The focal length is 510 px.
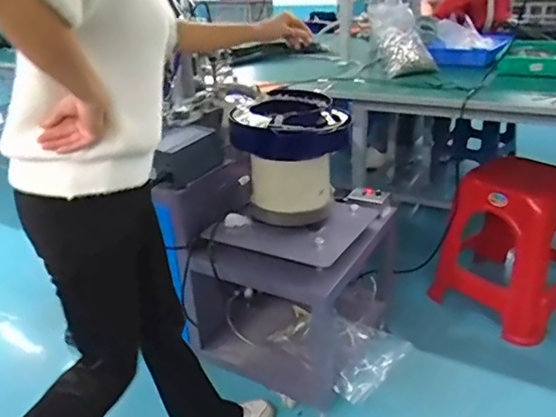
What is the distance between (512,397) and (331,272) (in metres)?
0.732

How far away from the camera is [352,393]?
132.5 cm

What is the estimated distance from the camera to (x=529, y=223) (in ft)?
5.304

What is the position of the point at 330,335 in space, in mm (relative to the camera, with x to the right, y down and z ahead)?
(151, 365, 1472)

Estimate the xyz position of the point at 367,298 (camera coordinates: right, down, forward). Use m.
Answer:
(0.327, 0.328, 1.871)

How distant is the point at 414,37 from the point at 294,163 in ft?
3.344

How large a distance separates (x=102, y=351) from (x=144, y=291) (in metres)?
0.145

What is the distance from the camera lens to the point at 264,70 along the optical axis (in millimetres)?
2514

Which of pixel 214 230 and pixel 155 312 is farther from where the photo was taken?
pixel 214 230

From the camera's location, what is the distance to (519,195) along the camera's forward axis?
162.5 centimetres

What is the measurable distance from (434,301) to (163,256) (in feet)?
3.887

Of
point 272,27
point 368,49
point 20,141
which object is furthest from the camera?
point 368,49

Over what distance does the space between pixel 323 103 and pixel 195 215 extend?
56.1cm

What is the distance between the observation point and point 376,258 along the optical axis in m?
1.844

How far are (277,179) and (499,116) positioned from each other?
0.713 meters

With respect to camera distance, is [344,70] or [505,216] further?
[344,70]

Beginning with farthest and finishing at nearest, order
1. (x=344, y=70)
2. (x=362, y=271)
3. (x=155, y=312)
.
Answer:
(x=344, y=70) → (x=362, y=271) → (x=155, y=312)

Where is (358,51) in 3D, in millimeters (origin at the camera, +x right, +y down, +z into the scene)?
(432, -838, 2738)

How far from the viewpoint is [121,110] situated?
2.663 ft

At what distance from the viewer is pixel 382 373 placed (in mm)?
1362

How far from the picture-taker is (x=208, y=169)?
5.039 ft

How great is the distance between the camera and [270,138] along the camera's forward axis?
3.937 feet

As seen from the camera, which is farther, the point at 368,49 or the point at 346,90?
the point at 368,49
